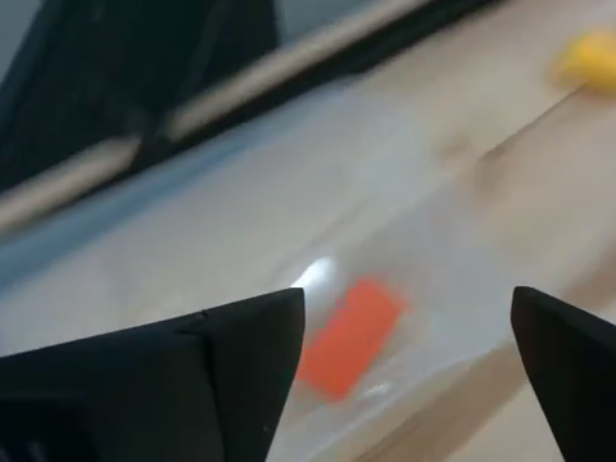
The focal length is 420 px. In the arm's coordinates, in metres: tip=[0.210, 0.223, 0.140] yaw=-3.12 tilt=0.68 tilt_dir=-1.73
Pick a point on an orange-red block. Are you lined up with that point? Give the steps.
Orange-red block: pixel (353, 336)
Going straight down, the gripper lands at: (360, 341)
Offset right in the picture ≈ -0.004 m
Offset up in the picture ≈ 0.003 m
Picture right, in the arm's axes = (cos(yaw), sin(yaw)) = (cos(-3.12), sin(-3.12)) = (-1.000, -0.022)
Picture up, in the arm's axes = (-sin(yaw), cos(yaw)) = (0.022, -1.000)
Move = offset right * picture right + offset up * picture up = -0.004 * (-1.000, -0.022) + 0.003 * (0.022, -1.000) = (0.004, -0.003) m
New position = tip + move = (0.210, 0.223) + (0.004, -0.003) = (0.214, 0.220) m
Distance to move = sqrt(0.004^2 + (-0.003)^2) = 0.005 m
Lined up (within 0.02 m)? 0.005 < 0.02, so yes
